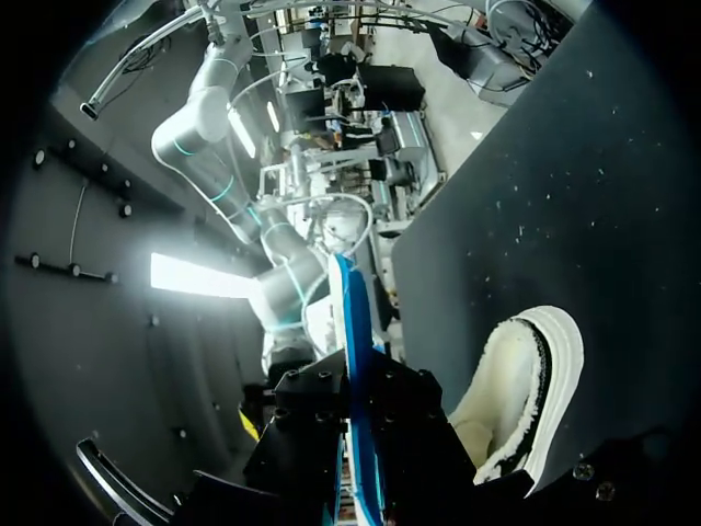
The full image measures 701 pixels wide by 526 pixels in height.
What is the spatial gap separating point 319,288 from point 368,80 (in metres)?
1.948

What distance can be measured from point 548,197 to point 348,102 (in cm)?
235.6

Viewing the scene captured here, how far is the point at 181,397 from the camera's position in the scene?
186.0cm

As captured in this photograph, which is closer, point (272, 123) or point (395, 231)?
point (395, 231)

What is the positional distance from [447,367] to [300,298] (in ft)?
0.947

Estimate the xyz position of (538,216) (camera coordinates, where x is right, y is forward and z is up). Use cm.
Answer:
(14.2, 13.7, 4.1)

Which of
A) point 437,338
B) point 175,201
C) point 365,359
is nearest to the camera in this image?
point 365,359

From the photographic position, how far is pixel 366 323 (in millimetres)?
94

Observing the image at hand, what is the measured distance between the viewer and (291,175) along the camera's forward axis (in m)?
1.732

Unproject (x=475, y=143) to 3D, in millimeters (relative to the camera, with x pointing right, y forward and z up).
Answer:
(728, 1129, 772)

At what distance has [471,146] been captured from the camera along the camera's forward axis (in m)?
1.187

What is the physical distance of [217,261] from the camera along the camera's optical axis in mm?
3029

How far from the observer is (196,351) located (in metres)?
2.356

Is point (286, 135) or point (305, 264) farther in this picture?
point (286, 135)

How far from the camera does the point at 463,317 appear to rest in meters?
0.289

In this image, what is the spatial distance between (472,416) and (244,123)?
5.298 meters

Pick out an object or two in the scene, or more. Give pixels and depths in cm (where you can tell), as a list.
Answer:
- shoe (524, 382)
- insole (353, 339): 9.1 cm

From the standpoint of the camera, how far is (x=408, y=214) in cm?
267.6
